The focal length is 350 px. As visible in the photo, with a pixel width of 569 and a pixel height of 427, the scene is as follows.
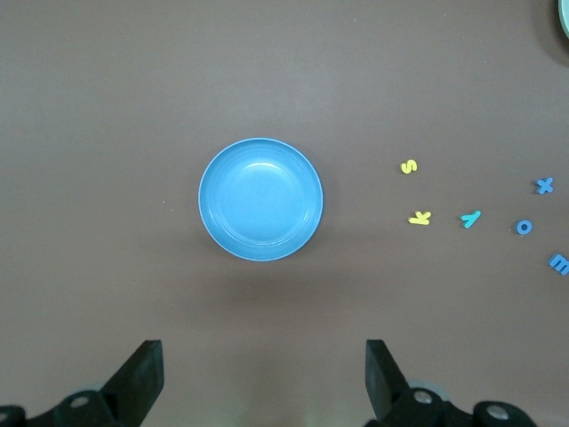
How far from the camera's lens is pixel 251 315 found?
604mm

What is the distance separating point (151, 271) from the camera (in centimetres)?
58.9

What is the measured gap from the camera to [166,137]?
550 mm

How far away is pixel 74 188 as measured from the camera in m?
0.563

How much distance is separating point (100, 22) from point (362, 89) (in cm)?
41.3

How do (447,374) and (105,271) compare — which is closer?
(105,271)

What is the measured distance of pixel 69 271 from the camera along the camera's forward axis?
0.589 meters

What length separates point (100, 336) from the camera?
61.0 centimetres

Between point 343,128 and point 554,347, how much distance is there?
54.9 cm

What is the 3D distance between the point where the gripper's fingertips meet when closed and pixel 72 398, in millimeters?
83

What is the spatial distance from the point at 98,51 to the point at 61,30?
0.060 meters

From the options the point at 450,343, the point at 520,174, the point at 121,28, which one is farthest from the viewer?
the point at 450,343

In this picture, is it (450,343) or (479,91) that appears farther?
(450,343)

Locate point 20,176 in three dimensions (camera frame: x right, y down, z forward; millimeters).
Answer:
(-437, -67, 560)

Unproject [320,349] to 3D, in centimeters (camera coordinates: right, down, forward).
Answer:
(6.0, 23.6, 61.6)

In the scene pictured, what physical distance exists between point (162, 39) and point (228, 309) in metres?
0.449

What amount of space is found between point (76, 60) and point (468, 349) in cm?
81.9

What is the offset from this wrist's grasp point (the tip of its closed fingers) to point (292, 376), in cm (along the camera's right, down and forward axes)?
(1.9, 22.8, 46.1)

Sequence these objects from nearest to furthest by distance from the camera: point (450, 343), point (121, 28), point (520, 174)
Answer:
1. point (121, 28)
2. point (520, 174)
3. point (450, 343)

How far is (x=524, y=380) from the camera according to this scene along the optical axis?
2.065 ft

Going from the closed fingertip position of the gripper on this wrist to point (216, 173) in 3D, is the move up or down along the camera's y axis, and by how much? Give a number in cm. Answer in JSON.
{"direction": "up", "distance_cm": 13.3}

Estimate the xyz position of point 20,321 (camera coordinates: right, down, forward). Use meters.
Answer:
(-0.471, 0.184, 0.604)

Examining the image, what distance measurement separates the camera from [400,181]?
22.22 inches

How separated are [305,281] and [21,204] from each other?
492mm

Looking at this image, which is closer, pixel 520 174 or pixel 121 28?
pixel 121 28

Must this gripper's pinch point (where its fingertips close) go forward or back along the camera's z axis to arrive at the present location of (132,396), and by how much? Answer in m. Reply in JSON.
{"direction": "back", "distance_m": 0.044}

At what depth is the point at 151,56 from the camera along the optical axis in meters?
0.528
